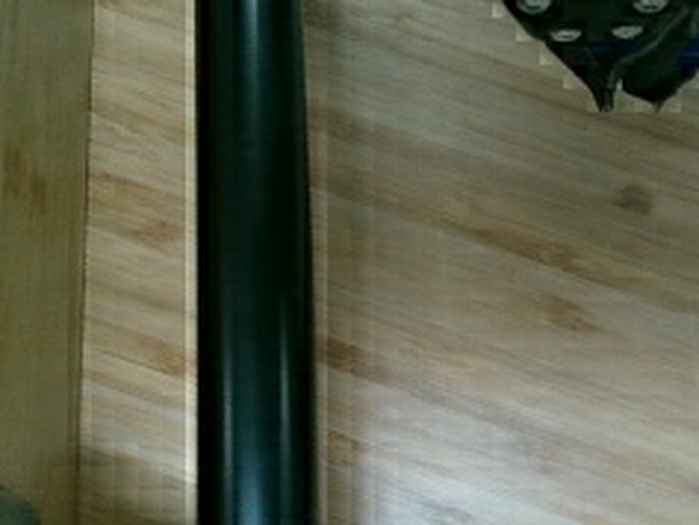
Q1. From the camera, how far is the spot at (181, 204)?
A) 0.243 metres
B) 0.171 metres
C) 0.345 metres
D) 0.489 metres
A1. A

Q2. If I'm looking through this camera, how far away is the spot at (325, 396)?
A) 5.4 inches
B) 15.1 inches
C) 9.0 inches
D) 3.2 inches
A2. C

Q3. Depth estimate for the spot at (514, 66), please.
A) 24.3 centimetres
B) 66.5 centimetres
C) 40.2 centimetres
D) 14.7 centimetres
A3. A

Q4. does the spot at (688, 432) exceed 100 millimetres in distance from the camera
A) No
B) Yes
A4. B

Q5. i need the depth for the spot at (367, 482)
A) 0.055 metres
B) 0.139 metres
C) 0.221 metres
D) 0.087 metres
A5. C

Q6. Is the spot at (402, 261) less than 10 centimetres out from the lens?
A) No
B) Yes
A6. A

